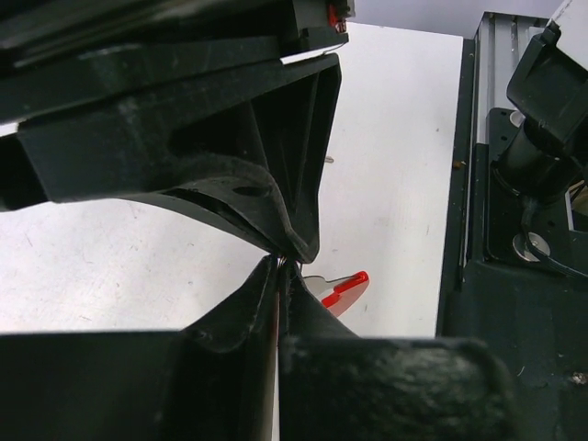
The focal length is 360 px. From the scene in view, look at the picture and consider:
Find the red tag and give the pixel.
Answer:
(348, 286)

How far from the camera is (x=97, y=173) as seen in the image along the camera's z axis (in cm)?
4.7

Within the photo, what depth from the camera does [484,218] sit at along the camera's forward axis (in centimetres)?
33.5

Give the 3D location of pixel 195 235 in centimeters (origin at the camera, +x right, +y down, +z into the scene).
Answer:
(-9.1, 1.0, 34.0)

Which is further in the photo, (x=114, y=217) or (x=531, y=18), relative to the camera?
(x=531, y=18)

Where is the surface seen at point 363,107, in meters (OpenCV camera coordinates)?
(0.084, -0.138, 0.425)

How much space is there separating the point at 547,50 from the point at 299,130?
0.770 feet

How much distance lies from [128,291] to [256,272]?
23.1 centimetres

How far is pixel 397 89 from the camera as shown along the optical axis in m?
0.439

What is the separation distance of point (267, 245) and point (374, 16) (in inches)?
21.70

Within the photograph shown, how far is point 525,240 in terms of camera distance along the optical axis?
311mm

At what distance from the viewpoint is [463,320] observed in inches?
11.49

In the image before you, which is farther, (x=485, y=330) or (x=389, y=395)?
(x=485, y=330)

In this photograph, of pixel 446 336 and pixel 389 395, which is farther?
pixel 446 336

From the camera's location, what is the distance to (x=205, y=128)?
0.071m

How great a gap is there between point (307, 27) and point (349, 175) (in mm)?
293

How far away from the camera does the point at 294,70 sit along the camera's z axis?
85mm

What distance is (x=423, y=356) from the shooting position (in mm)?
32
